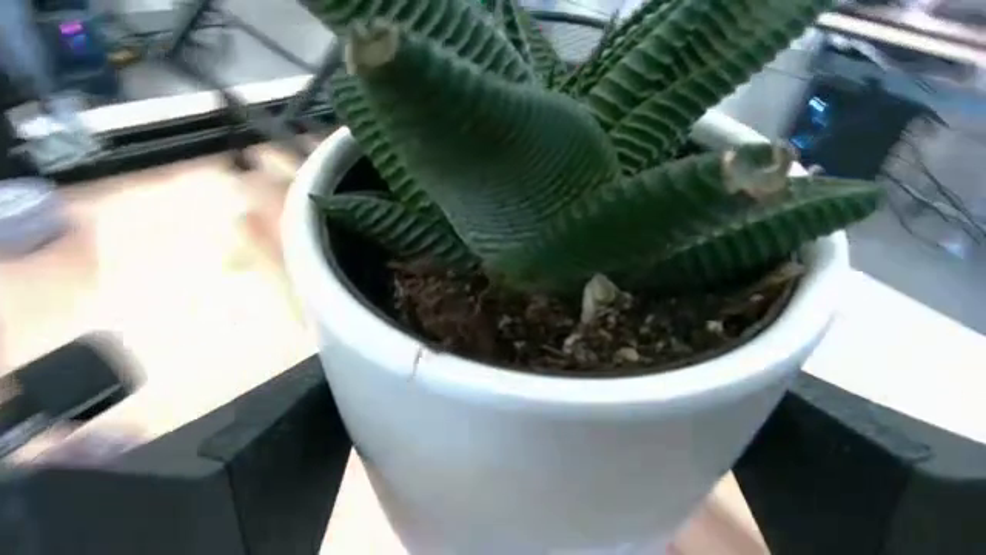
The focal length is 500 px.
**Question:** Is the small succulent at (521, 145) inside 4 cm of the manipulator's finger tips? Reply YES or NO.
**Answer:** NO

